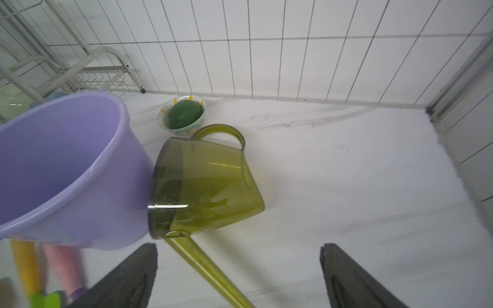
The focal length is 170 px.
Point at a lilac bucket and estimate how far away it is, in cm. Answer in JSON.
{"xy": [76, 165], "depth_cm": 32.3}
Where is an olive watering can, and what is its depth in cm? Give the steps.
Location: (204, 190)
Opposite edges: (148, 206), (247, 217)
Size in pixels = sqrt((247 - 148)**2 + (217 - 206)**2) = 100 px
Actual size ~ 14.1 cm
Distance = focal length * actual size / size in pixels = 170 * 14.1 / 100 = 24.0 cm
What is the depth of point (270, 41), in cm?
41.9
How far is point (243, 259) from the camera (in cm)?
27.2
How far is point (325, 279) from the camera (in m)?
0.093
